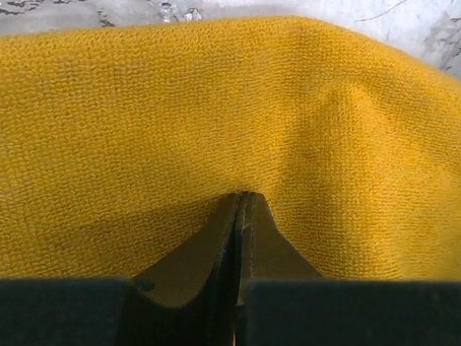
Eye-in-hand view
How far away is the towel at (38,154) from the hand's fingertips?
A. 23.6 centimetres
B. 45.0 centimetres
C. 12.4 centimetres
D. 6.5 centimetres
D. 6.5 centimetres

